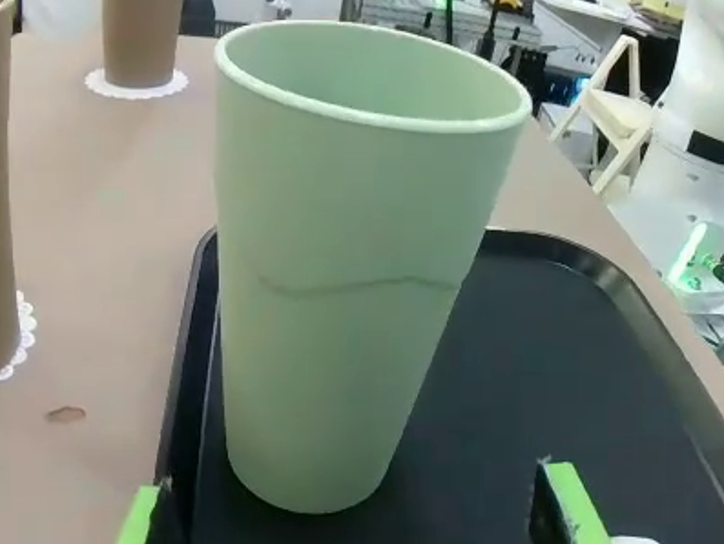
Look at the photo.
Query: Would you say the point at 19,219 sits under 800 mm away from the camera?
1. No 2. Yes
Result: 2.
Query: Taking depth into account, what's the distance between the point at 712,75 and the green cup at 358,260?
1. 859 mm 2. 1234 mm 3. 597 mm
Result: 3.
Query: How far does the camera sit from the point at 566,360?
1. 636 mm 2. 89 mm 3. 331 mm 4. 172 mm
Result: 3.
